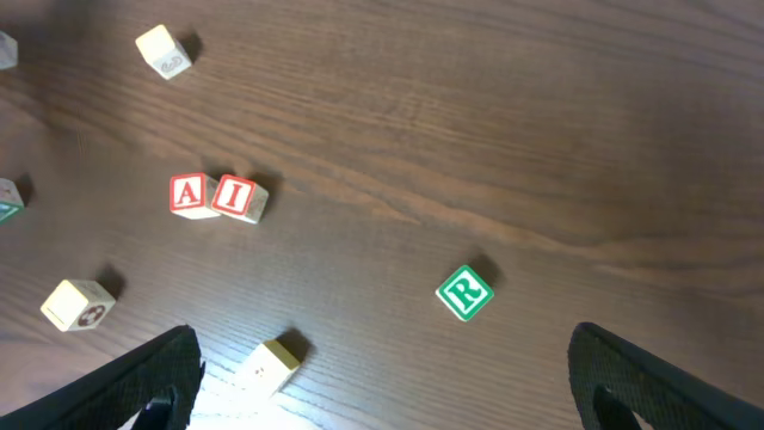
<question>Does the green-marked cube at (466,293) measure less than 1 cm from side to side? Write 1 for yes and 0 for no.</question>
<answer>0</answer>
